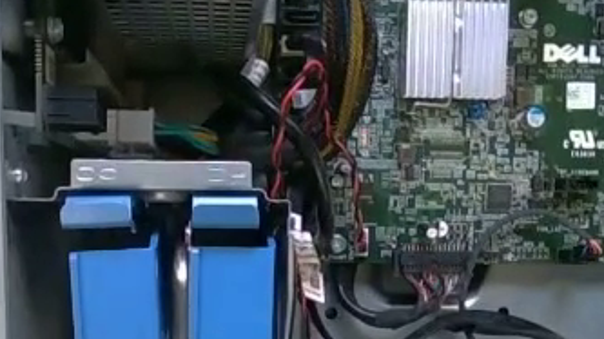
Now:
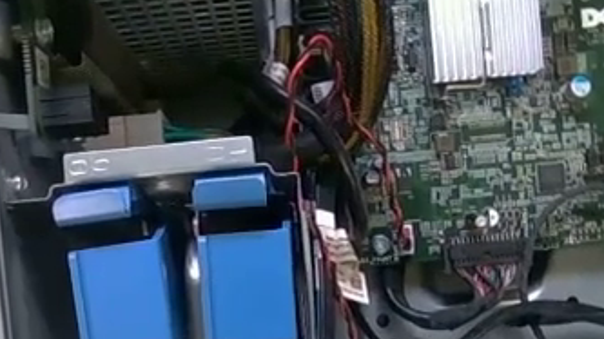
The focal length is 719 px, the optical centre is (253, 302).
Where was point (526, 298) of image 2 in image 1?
[463, 305]
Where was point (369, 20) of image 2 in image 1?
[356, 43]
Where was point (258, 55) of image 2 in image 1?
[243, 53]
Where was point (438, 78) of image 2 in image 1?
[407, 93]
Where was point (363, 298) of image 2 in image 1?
[320, 297]
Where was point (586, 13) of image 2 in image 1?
[548, 48]
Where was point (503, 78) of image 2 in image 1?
[467, 101]
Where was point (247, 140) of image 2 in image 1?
[246, 165]
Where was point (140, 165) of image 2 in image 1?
[145, 178]
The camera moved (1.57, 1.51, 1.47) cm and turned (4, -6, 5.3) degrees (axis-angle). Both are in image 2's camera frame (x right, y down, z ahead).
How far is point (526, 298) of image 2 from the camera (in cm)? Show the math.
Same point in image 1: (463, 305)
Lens distortion: small
With the camera's turn undone = (463, 305) rotated by (-4, 6, -5.3) degrees = (550, 333)
Parallax in y = 333 - 298 = 35 px
Pixels from centre = 333 - 302 = 31 px
Depth = (focal length * move down - pixels from centre * move ahead) / parallax = (719 * 1.51 - 31 * 1.47) / 35 = (1085.69 - 45.57) / 35 = 1040.12 / 35 = 29.7 cm
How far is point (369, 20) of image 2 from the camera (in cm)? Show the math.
Same point in image 1: (356, 43)
Lens distortion: small
With the camera's turn undone = (356, 43) rotated by (-4, 6, -5.3) degrees = (409, 82)
Parallax in y = 82 - 20 = 62 px
Pixels from centre = 82 - 302 = -220 px
Depth = (focal length * move down - pixels from centre * move ahead) / parallax = (719 * 1.51 - (-220) * 1.47) / 62 = (1085.69 - (-323.4)) / 62 = 1409.09 / 62 = 22.7 cm
